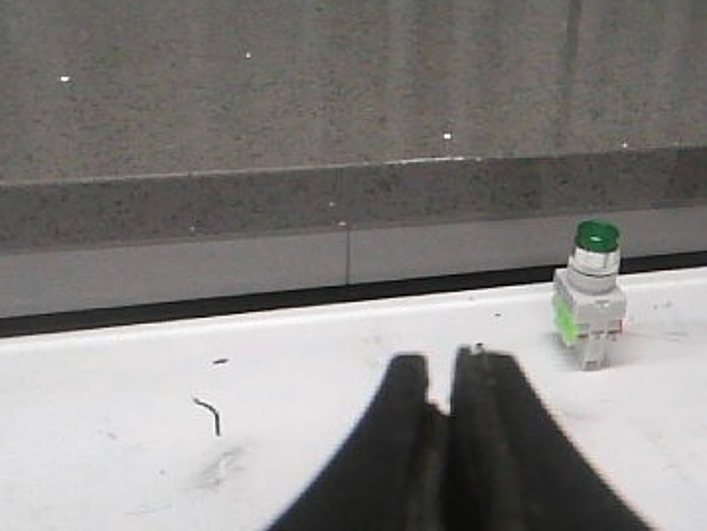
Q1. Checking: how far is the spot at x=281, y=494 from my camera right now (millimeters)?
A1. 465

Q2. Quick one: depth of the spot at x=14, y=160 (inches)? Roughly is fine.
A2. 22

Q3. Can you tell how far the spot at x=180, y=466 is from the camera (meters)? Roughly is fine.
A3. 0.48

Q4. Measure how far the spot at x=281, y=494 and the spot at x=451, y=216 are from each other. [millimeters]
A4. 197

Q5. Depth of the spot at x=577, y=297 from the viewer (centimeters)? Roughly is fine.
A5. 52

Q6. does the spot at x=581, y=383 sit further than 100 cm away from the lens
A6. nope

